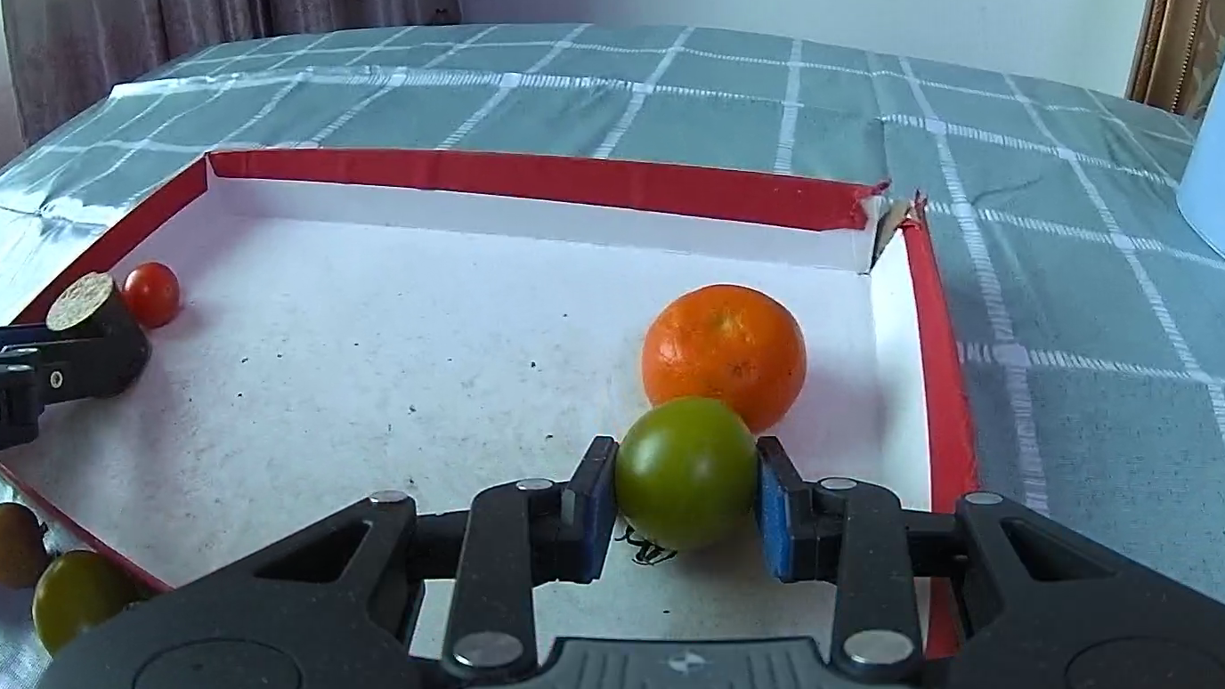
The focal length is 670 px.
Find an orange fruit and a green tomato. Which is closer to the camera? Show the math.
Orange fruit: at (724, 341), depth ≈ 17.0 cm
Green tomato: at (689, 457), depth ≈ 12.2 cm
Compare the depths: 12.2 < 17.0
Answer: green tomato
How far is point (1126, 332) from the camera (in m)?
0.229
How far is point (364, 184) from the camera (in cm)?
26.3
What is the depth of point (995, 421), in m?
0.192
